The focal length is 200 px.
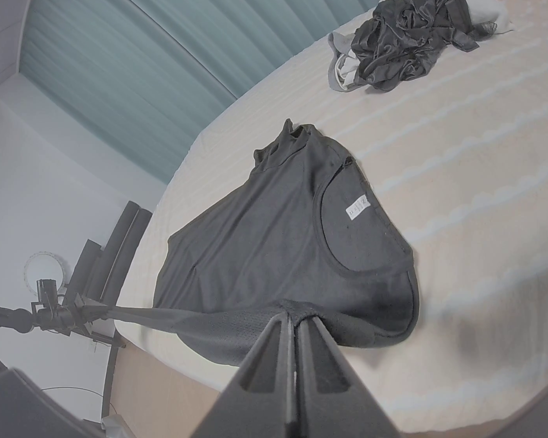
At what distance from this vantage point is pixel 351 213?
0.245 m

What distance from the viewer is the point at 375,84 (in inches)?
12.15

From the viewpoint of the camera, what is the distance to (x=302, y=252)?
26.8cm

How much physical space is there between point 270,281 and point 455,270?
0.222m

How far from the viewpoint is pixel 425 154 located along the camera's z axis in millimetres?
207

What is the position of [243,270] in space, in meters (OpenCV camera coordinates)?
(-0.050, 0.084, 0.328)

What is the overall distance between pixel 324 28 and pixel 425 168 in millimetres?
1506

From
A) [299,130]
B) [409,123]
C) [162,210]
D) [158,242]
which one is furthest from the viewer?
[162,210]

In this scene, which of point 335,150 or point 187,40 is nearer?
point 335,150

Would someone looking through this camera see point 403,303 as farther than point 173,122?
No

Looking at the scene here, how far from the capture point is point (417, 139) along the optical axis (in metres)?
0.225

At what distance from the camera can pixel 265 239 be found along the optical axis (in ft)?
1.078

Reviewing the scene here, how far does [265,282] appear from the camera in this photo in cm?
28.5

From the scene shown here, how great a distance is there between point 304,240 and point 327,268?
5.7cm

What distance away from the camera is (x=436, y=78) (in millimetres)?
241

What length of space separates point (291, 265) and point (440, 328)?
18.7cm

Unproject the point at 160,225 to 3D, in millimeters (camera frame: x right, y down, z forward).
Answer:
(-511, 32, 857)

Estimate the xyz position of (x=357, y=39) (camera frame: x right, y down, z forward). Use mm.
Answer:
(158, -350, 289)

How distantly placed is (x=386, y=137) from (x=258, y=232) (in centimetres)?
25.9

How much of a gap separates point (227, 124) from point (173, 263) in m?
0.794

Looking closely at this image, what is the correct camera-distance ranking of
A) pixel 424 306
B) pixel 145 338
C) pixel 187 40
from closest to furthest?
pixel 424 306
pixel 145 338
pixel 187 40

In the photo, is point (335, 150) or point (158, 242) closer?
point (335, 150)

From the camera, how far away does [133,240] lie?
6.860ft
